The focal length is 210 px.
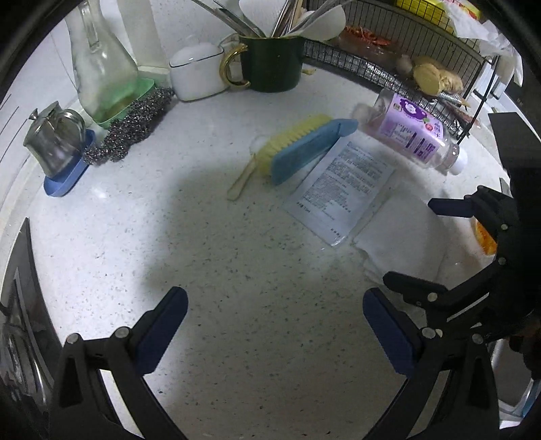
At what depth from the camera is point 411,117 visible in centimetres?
15.1

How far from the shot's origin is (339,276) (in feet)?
0.47

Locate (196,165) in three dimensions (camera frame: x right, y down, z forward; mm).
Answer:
(-75, -61, 182)

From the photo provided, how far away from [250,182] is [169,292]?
0.379ft

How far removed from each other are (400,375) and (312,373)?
0.251 feet

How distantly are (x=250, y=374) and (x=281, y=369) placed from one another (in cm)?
2.2

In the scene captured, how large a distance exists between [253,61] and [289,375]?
313 mm

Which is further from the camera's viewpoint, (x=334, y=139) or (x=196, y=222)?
(x=334, y=139)

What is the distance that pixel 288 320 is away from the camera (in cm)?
13.3

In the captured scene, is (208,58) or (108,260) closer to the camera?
(108,260)

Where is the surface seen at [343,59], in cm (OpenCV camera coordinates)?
(10.9, -26.4, 22.9)

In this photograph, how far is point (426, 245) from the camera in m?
0.15

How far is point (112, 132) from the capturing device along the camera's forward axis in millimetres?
172

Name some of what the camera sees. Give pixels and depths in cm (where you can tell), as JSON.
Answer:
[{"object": "sachet", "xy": [342, 189], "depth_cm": 17.1}, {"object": "white lidded pot", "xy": [196, 72], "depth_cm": 18.0}, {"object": "bottle", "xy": [412, 131], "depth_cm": 15.5}, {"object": "towel", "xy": [399, 233], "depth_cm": 15.6}, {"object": "blue dish", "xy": [67, 179]}, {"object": "glass carafe", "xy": [101, 64]}]

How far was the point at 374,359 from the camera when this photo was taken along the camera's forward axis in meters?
0.12

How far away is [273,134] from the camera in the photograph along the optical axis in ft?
0.65

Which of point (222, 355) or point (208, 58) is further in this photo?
point (208, 58)

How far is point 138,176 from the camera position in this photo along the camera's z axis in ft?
0.59
